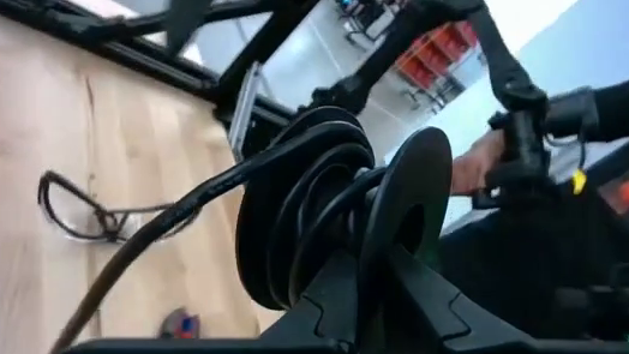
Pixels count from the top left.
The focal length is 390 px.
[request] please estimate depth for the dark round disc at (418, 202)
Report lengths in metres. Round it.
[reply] 0.11 m
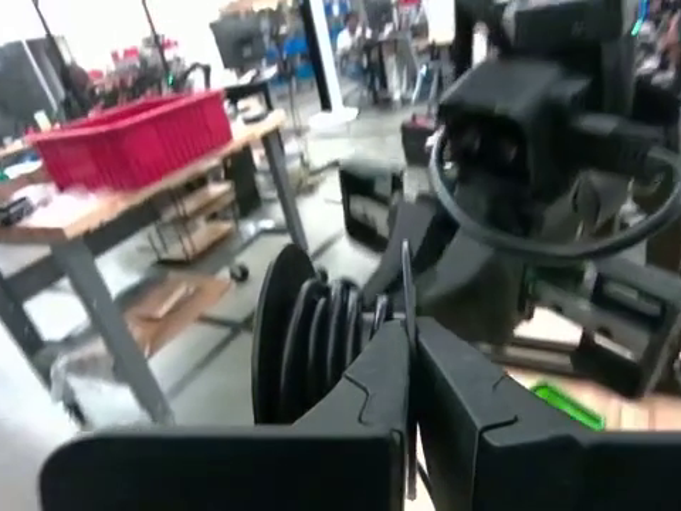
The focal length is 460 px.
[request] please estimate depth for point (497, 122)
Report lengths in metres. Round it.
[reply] 0.18 m
